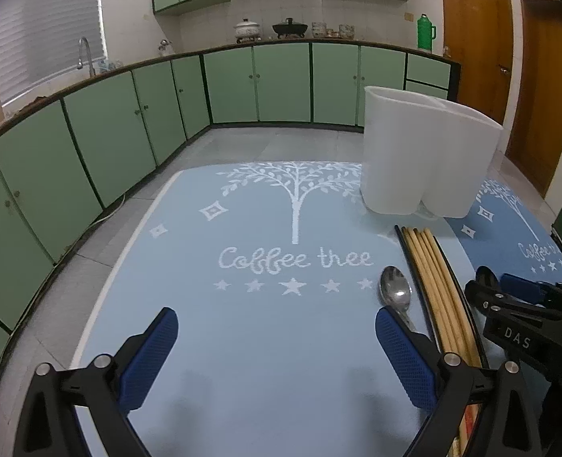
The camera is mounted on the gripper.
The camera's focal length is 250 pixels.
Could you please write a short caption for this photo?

A blue table covering printed with "Coffee tree" holds spoons, long thin sticks and a white container in a kitchen with green cabinets.

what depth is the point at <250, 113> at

approx. 198.3 centimeters

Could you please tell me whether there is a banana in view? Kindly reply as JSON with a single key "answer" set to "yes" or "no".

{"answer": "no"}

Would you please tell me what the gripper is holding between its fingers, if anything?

The gripper's fingers are open and nothing is held between them.

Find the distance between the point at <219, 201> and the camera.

approx. 27.6 centimeters

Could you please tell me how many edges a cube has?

A cube has twelve edges.

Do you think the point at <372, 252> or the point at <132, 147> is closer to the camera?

the point at <372, 252>

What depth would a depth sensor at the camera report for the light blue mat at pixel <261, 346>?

approx. 14.9 centimeters

